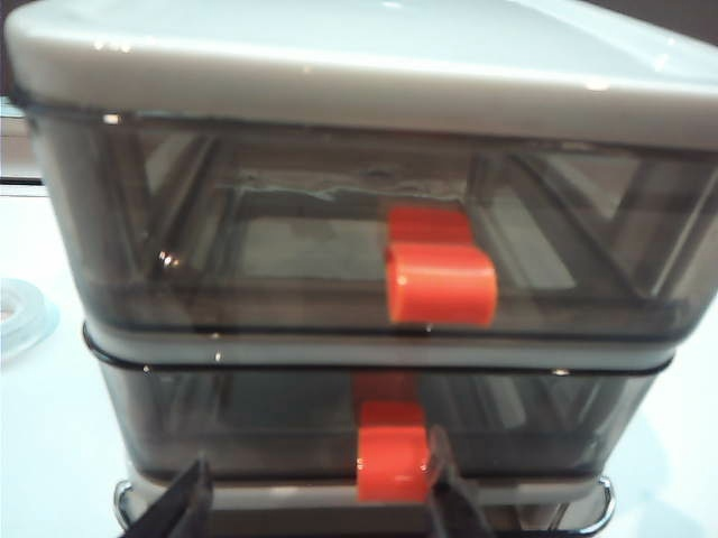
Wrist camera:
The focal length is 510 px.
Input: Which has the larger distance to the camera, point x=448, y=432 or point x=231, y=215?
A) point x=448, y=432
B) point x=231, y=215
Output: A
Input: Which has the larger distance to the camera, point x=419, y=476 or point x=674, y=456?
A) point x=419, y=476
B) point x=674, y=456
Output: B
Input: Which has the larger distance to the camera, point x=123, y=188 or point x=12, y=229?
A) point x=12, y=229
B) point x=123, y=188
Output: A
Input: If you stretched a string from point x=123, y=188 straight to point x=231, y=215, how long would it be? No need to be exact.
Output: 18 millimetres.
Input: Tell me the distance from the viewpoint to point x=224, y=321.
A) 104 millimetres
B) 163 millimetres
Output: A
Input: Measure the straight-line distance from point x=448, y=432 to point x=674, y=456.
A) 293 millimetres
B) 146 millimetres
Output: B
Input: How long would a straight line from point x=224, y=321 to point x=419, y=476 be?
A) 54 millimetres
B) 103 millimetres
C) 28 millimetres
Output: A
